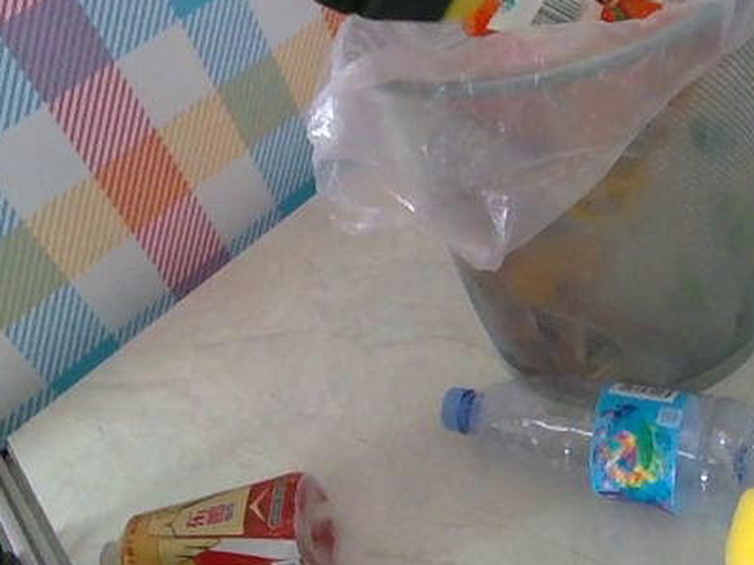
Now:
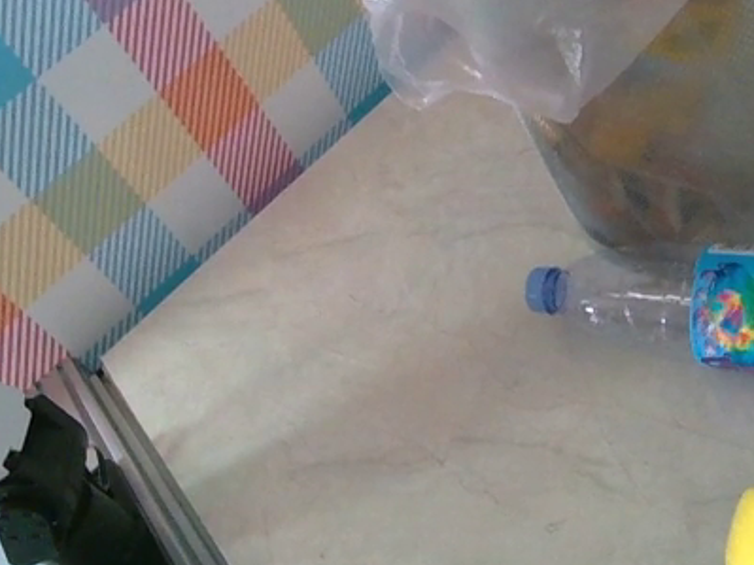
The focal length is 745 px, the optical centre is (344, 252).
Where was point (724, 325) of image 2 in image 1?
[620, 464]
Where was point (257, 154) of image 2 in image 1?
[186, 238]
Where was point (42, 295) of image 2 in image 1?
out of view
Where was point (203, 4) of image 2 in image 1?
[145, 92]
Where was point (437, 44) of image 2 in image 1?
[375, 184]
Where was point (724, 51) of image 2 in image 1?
[629, 220]
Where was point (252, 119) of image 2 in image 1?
[184, 205]
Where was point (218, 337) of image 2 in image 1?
[133, 426]
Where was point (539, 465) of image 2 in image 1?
out of view
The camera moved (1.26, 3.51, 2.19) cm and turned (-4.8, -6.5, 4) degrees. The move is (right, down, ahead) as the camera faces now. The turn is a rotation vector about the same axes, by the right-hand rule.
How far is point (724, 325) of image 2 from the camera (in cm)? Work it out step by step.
Match in image 1: (620, 464)
Lens distortion: small
Corrected for the turn = (620, 464) rotated by (4.8, 6.5, -4) degrees = (727, 384)
Disparity in y = 384 − 325 = 59 px
Pixels from centre = 384 − 252 = 132 px
Depth = (focal length × move down − pixels from centre × move ahead) / disparity = (745 × 3.51 − 132 × 2.19) / 59 = (2614.95 − 289.08) / 59 = 2325.87 / 59 = 39.4 cm
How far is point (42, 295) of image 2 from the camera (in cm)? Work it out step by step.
Match in image 1: out of view, so can't triangulate
Estimated depth ≈ 79.6 cm
